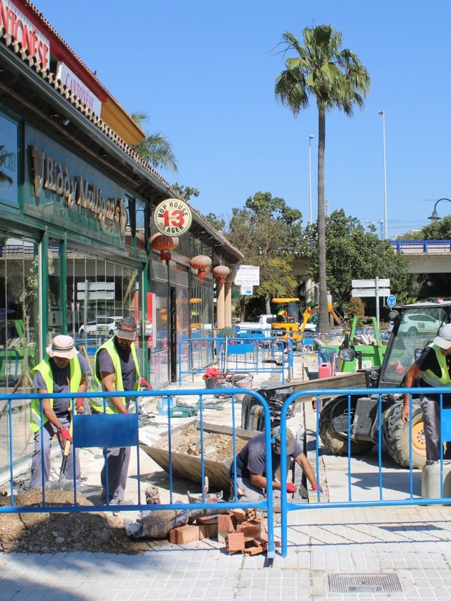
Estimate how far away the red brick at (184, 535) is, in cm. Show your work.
Endpoints: (169, 539), (200, 530)
Real span ≈ 25.2 cm
Span in the image = √((200 − 169)² + (539 − 530)²) = 32 px
Focal length ≈ 780 px
Distance from the camera = focal length × real span ÷ span in the image = 780 × 25.2 ÷ 32 = 614.2 cm
